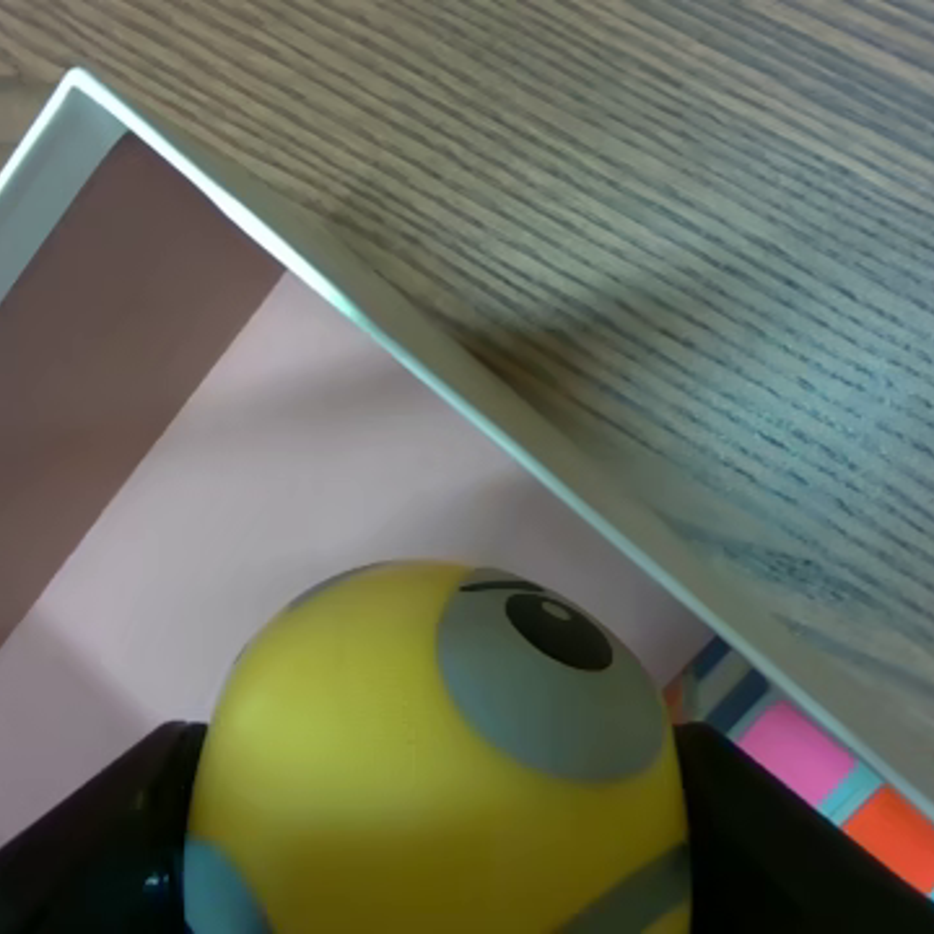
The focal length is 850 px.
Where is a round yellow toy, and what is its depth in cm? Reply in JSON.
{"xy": [437, 792], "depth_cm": 7.1}
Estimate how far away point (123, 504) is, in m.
0.217
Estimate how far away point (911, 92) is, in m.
0.171
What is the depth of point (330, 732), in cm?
7.4
